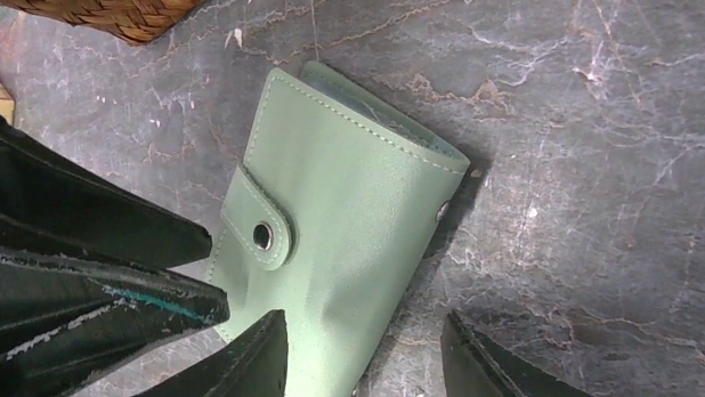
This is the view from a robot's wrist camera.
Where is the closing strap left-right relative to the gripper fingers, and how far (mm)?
left by 38

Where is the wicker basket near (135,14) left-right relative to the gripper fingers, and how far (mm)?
left by 100

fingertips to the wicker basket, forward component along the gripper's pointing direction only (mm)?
136

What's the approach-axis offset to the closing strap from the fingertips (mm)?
38

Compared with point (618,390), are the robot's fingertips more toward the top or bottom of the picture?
top

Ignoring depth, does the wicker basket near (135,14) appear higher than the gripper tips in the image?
yes

